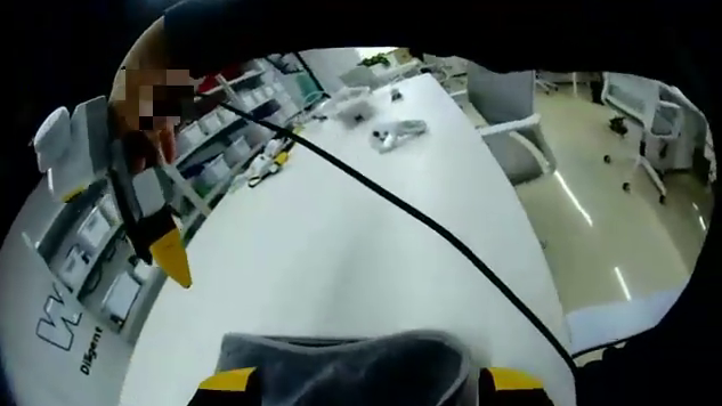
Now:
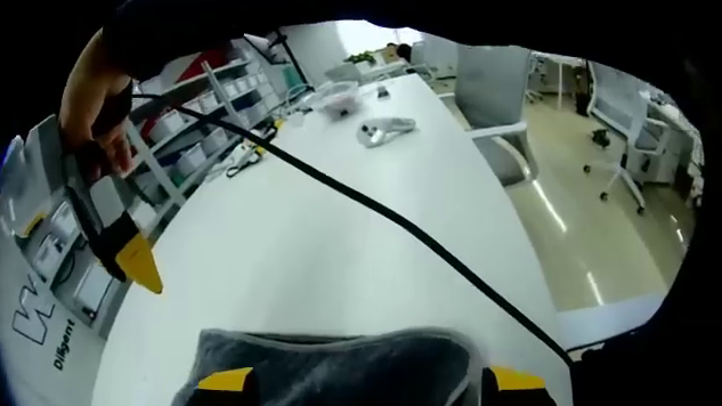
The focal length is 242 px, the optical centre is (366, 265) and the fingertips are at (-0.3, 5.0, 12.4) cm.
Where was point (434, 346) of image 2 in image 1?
[428, 347]
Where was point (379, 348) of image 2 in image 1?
[379, 349]
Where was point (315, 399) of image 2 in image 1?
[319, 399]
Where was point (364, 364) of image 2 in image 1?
[366, 365]
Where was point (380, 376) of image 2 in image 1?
[379, 377]
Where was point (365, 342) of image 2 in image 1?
[368, 344]
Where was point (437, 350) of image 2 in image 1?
[431, 352]
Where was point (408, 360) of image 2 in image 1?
[405, 361]
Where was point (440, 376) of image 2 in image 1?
[434, 377]
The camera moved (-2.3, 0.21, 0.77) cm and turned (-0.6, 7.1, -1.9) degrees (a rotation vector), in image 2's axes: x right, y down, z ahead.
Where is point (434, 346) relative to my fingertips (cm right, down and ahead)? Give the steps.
In image 1: (428, 347)
Lens distortion: small
With the camera's turn undone = (428, 347) rotated by (0.6, -7.1, 1.9) degrees = (394, 344)
Parallax in x = 394 - 434 = -40 px
Pixels from centre = 394 - 366 = 28 px
Depth = (focal length × move right - pixels from centre × move ahead) / parallax = (242 × (-2.3) - 28 × 0.77) / (-40) = (-556.6 - 21.56) / (-40) = -578.16 / (-40) = 14.5 cm
Right of the camera ≈ 4.3 cm
Down from the camera ≈ 5.2 cm
From the fingertips = (right, down, depth) - fingertips = (4.3, 5.2, 14.5) - (-0.3, 5.0, 12.4) = (4.6, 0.2, 2.1) cm
Between the fingers? no
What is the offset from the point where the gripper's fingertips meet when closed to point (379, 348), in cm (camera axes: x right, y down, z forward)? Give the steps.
In image 1: (379, 349)
Lens distortion: small
With the camera's turn undone = (379, 349) rotated by (0.6, -7.1, 1.9) degrees = (346, 346)
Parallax in x = 346 - 379 = -33 px
Pixels from centre = 346 - 366 = -20 px
Depth = (focal length × move right - pixels from centre × move ahead) / parallax = (242 × (-2.3) - (-20) × 0.77) / (-33) = (-556.6 - (-15.4)) / (-33) = -541.2 / (-33) = 16.4 cm
Right of the camera ≈ 0.9 cm
Down from the camera ≈ 5.8 cm
From the fingertips = (right, down, depth) - fingertips = (0.9, 5.8, 16.4) - (-0.3, 5.0, 12.4) = (1.2, 0.8, 4.0) cm
Between the fingers? no
